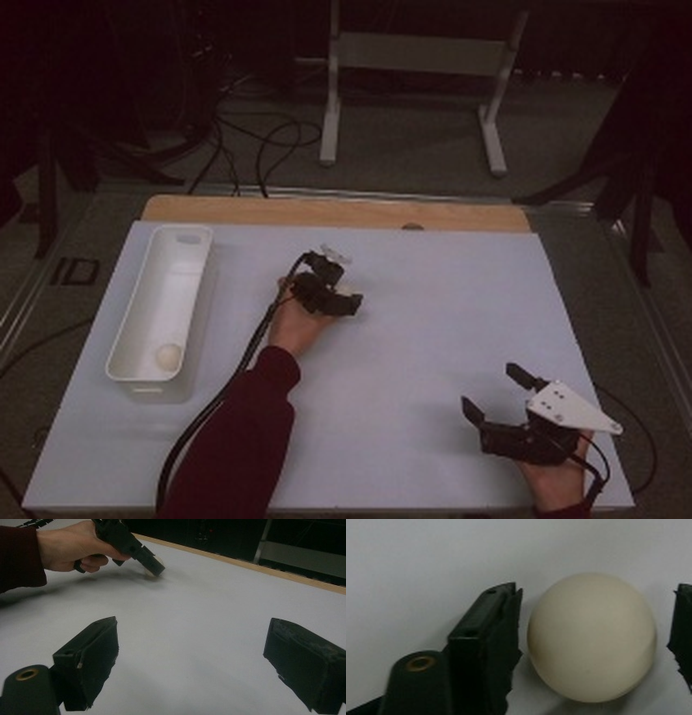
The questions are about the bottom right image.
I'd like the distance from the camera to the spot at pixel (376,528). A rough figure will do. 14 cm
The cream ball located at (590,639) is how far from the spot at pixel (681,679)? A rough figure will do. 5 cm
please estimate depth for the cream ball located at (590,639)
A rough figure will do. 8 cm
